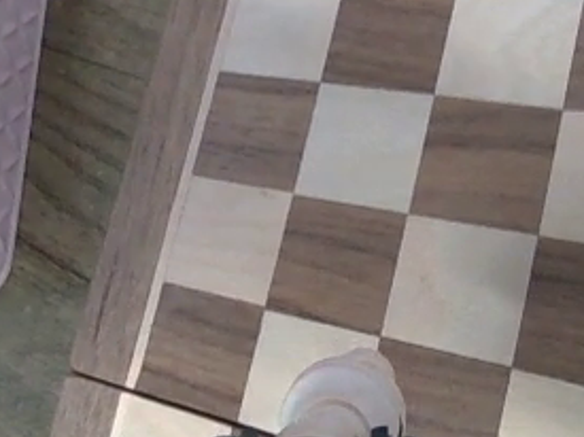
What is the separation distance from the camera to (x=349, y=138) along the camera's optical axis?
0.680ft

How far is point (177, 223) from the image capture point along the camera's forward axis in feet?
0.73

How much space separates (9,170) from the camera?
273mm

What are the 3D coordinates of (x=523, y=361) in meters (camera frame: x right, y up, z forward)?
(0.050, -0.031, 0.180)

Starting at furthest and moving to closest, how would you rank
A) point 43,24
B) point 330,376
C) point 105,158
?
point 43,24
point 105,158
point 330,376

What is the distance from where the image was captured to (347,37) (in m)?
0.21

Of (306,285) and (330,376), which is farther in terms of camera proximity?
(306,285)

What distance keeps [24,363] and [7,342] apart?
0.01 meters

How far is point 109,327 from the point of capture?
8.85 inches

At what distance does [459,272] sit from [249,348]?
0.182 feet

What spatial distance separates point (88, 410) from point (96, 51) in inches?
4.79

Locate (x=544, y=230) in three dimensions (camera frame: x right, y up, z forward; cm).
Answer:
(5.6, -0.3, 18.4)

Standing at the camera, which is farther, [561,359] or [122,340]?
[122,340]

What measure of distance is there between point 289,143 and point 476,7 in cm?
5.8

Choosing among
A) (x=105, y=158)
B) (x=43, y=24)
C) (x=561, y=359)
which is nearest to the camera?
(x=561, y=359)

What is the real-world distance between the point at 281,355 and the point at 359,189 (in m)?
0.04

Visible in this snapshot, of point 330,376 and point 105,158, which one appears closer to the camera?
point 330,376

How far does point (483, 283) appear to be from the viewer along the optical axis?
0.614 feet

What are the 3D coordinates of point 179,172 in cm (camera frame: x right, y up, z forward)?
(-3.1, 1.3, 22.6)

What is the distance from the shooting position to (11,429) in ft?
0.86

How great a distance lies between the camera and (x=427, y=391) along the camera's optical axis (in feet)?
0.61

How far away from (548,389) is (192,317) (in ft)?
0.29

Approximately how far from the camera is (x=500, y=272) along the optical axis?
186 millimetres
